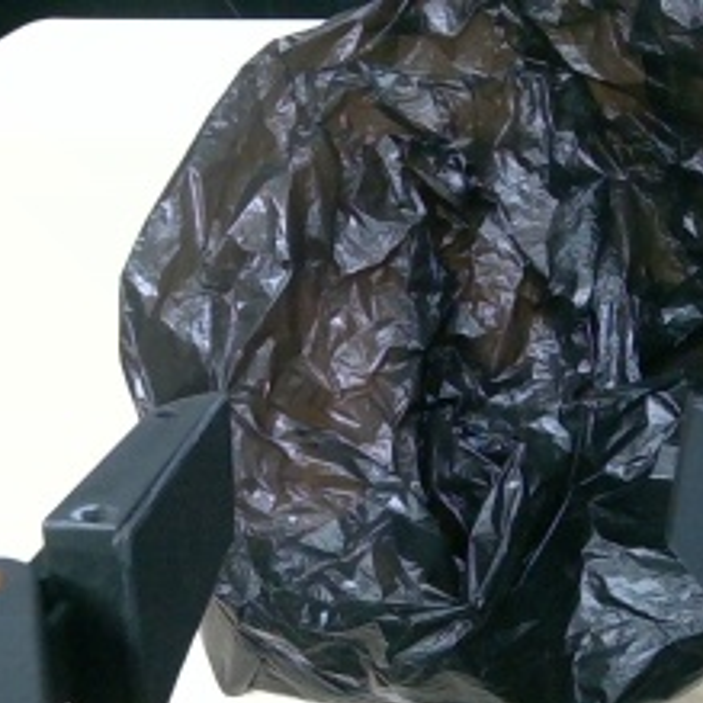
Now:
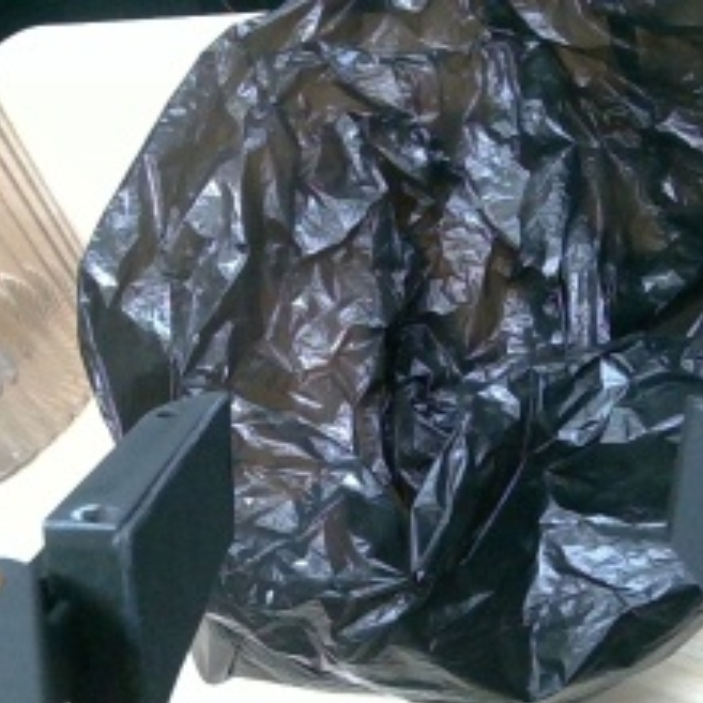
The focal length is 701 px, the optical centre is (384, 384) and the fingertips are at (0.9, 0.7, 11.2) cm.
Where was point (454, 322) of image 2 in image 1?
[482, 346]
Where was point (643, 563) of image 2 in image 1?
[686, 597]
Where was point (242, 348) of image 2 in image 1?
[282, 364]
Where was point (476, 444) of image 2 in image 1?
[530, 475]
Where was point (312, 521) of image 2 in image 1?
[359, 542]
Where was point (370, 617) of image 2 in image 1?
[427, 643]
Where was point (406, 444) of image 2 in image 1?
[445, 467]
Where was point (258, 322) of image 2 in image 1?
[297, 339]
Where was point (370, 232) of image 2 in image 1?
[408, 255]
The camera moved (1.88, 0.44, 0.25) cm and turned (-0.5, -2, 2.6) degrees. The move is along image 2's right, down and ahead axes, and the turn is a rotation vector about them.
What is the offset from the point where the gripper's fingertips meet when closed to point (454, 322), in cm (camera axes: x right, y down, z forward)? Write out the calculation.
Same point in image 1: (482, 346)
Lens distortion: small
Corrected for the turn = (482, 346) rotated by (0.5, 2, -2.6) degrees = (505, 335)
Parallax in x = 505 - 454 = 51 px
Pixels from centre = 505 - 384 = 121 px
Depth = (focal length · move right - pixels from centre · move ahead) / parallax = (701 · 1.88 - 121 · 0.25) / 51 = (1317.88 - 30.25) / 51 = 1287.63 / 51 = 25.2 cm
Right of the camera = (x - centre x) · depth / focal length = (454 - 384) · 25.2 / 701 = 2.5 cm
Down from the camera = (y - centre y) · depth / focal length = (322 - 384) · 25.2 / 701 = -2.2 cm
From the fingertips = (right, down, depth) - fingertips = (2.5, -2.2, 25.2) - (0.9, 0.7, 11.2) = (1.6, -2.9, 14.0) cm
If I closed now, would that point be between the fingertips? no
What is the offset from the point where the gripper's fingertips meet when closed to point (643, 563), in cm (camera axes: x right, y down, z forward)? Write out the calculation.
Same point in image 1: (686, 597)
Lens distortion: small
Corrected for the turn = (686, 597) rotated by (0.5, 2, -2.6) degrees = (724, 579)
Parallax in x = 724 - 643 = 81 px
Pixels from centre = 724 - 384 = 340 px
Depth = (focal length · move right - pixels from centre · move ahead) / parallax = (701 · 1.88 - 340 · 0.25) / 81 = (1317.88 - 85) / 81 = 1232.88 / 81 = 15.2 cm
Right of the camera = (x - centre x) · depth / focal length = (643 - 384) · 15.2 / 701 = 5.6 cm
Down from the camera = (y - centre y) · depth / focal length = (563 - 384) · 15.2 / 701 = 3.9 cm
From the fingertips = (right, down, depth) - fingertips = (5.6, 3.9, 15.2) - (0.9, 0.7, 11.2) = (4.7, 3.2, 4.0) cm
If I closed now, would that point be between the fingertips? no
